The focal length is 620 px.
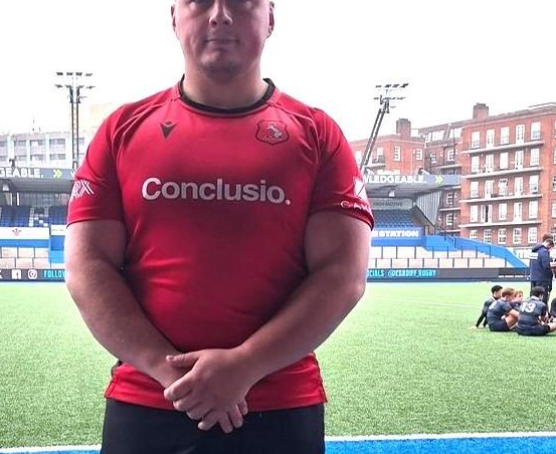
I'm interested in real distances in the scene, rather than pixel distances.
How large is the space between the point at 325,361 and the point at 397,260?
19.1 meters

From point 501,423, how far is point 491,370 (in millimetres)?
2011

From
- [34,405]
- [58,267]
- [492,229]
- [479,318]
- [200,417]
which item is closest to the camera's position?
[200,417]

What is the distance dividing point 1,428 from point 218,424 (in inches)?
138

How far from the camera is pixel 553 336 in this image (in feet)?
29.7

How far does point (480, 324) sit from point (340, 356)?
12.9 ft

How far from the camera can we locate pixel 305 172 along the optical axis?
1.33 metres

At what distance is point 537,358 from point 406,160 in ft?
139

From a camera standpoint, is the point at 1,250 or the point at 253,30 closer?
the point at 253,30

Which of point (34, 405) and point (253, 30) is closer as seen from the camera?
point (253, 30)

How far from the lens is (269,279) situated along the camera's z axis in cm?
131

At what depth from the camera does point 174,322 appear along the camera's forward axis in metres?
1.30

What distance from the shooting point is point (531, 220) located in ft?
133

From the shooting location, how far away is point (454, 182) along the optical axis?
33.9 metres

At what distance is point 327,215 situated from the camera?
133 centimetres

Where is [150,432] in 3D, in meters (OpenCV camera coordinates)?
(-0.27, 0.43, 1.30)

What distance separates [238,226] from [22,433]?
3497 mm

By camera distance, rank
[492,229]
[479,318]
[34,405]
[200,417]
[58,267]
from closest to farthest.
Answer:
[200,417] < [34,405] < [479,318] < [58,267] < [492,229]

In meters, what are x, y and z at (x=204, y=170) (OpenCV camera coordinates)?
(-0.15, -0.12, 1.28)

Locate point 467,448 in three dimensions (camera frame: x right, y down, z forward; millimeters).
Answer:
(1170, 1373, 3873)

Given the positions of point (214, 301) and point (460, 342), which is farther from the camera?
point (460, 342)

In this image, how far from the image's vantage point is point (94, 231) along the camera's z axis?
1.31m

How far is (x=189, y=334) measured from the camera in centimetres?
130
